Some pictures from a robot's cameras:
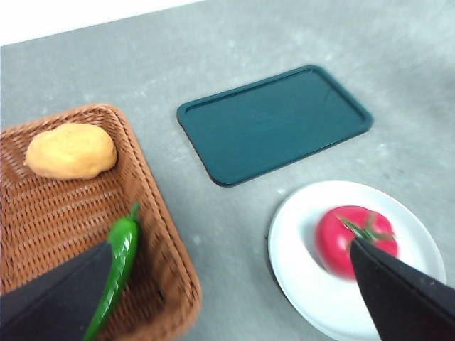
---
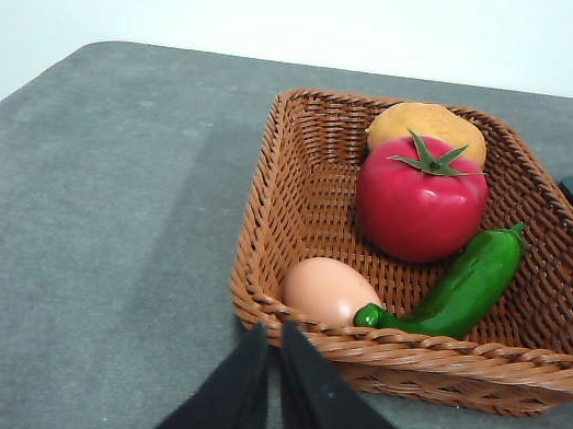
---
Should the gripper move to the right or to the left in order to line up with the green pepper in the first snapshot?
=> left
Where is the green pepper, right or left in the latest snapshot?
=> right
